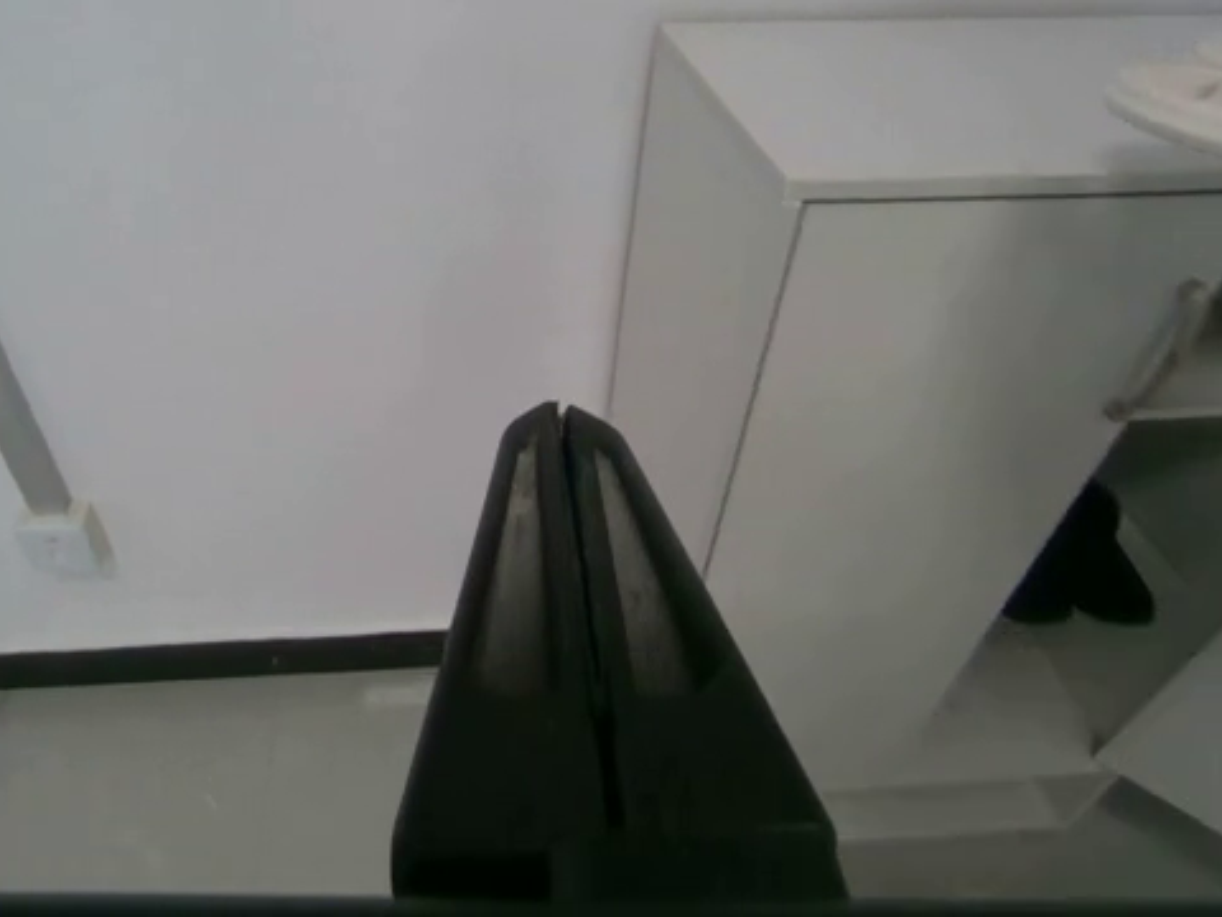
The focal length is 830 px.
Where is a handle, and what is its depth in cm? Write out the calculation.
Position in the image: (1195, 296)
Opposite edges: (1122, 422), (1207, 283)
Span in pixels = √((1207 - 1122)² + (422 - 283)²) = 163 px
True span ≈ 9.8 cm
Depth = focal length · true span / span in pixels = 830 · 9.8 / 163 = 49.9 cm
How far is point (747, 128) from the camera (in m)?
0.484
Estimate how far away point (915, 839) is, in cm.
103.6
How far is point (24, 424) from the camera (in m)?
0.840
